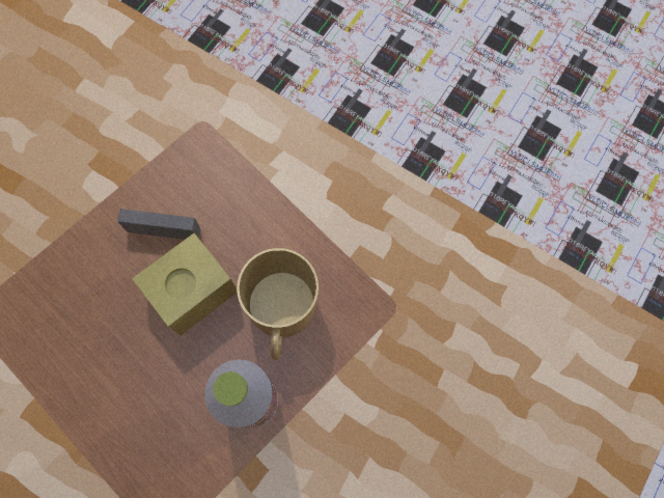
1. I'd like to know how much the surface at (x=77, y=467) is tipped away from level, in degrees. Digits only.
0
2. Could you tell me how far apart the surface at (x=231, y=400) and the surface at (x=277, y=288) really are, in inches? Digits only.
9.8
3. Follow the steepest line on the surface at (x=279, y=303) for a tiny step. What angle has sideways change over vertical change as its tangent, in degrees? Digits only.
90
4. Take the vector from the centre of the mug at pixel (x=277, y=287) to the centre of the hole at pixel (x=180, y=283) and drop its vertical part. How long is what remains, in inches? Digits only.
4.5
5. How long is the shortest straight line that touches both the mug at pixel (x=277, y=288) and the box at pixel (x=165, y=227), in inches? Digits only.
3.7
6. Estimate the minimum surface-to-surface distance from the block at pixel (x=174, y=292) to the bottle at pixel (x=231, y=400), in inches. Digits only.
3.3
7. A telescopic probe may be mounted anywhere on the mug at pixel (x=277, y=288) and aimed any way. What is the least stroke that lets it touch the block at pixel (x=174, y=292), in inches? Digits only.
0.5
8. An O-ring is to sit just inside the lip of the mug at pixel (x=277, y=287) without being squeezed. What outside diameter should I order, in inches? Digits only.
3.4
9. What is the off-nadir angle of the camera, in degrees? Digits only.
17
